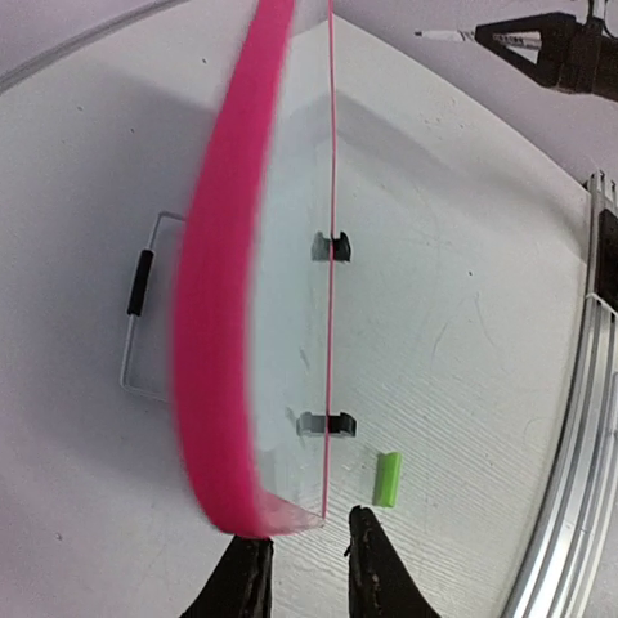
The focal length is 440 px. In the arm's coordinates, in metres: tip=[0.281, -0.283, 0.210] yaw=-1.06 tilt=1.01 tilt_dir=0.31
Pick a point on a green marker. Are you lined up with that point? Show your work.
Green marker: pixel (390, 462)
Where the gripper would land if lowered straight down: (224, 528)
Gap right in the picture ≈ 0.121 m
Gap up in the picture ≈ 0.052 m
Picture right, in the arm's axes = (cos(yaw), sin(yaw)) = (cos(-1.06), sin(-1.06)) = (0.489, -0.872)
Picture up, in the arm's axes = (-sin(yaw), cos(yaw)) = (0.872, 0.489)
Move = gap right · picture right + gap up · picture up = 0.121 · (0.489, -0.872) + 0.052 · (0.872, 0.489) = (0.105, -0.080) m
Target = tip + move = (0.281, -0.283) + (0.105, -0.080) = (0.386, -0.363) m
Distance to move = √(0.105² + (-0.080)²) = 0.132 m
Lined up (within 0.02 m)? 0.132 ≥ 0.02, so no
